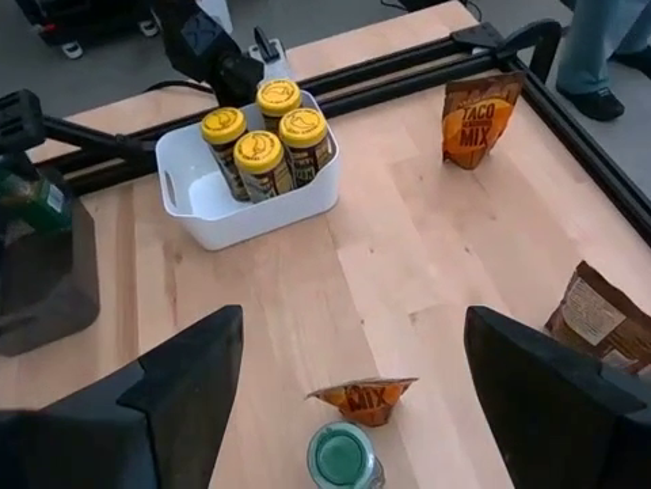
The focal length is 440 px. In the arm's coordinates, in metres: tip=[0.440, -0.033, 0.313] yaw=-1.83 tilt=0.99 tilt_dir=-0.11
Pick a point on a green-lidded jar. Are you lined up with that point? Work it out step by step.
Green-lidded jar: pixel (345, 467)
Spot straight below the gripper: (404, 485)
Error right in the image ≈ -0.035 m
Error up in the image ≈ -0.002 m
Image right, in the arm's axes = (cos(yaw), sin(yaw)) = (cos(-1.83), sin(-1.83)) = (-0.256, -0.967)
Image up, in the arm's axes = (-sin(yaw), cos(yaw)) = (0.967, -0.256)
Move = error right × image right + error up × image up = -0.035 × (-0.256, -0.967) + (-0.002) × (0.967, -0.256) = (0.007, 0.034) m
Goal = tip + move = (0.440, -0.033) + (0.007, 0.034) = (0.447, 0.001) m
Length of the move = √(0.007² + 0.034²) = 0.035 m
Lined up (within 0.02 m)? 0.035 ≥ 0.02, so no
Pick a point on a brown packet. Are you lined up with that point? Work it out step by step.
Brown packet: pixel (480, 97)
Spot straight below the gripper: (404, 485)
Error right in the image ≈ 0.119 m
Error up in the image ≈ 0.338 m
Image right, in the arm's axes = (cos(yaw), sin(yaw)) = (cos(-1.83), sin(-1.83)) = (-0.256, -0.967)
Image up, in the arm's axes = (-sin(yaw), cos(yaw)) = (0.967, -0.256)
Move = error right × image right + error up × image up = 0.119 × (-0.256, -0.967) + 0.338 × (0.967, -0.256) = (0.296, -0.202) m
Goal = tip + move = (0.440, -0.033) + (0.296, -0.202) = (0.736, -0.235) m
Length of the move = √(0.296² + (-0.202)²) = 0.358 m
Lined up (within 0.02 m)? 0.358 ≥ 0.02, so no
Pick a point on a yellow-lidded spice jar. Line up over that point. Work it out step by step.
Yellow-lidded spice jar: pixel (261, 162)
Spot straight below the gripper: (404, 485)
Error right in the image ≈ -0.106 m
Error up in the image ≈ 0.271 m
Image right, in the arm's axes = (cos(yaw), sin(yaw)) = (cos(-1.83), sin(-1.83)) = (-0.256, -0.967)
Image up, in the arm's axes = (-sin(yaw), cos(yaw)) = (0.967, -0.256)
Move = error right × image right + error up × image up = -0.106 × (-0.256, -0.967) + 0.271 × (0.967, -0.256) = (0.289, 0.033) m
Goal = tip + move = (0.440, -0.033) + (0.289, 0.033) = (0.729, 0.000) m
Length of the move = √(0.289² + 0.033²) = 0.291 m
Lined up before the move (within 0.02 m)? 0.291 ≥ 0.02, so no
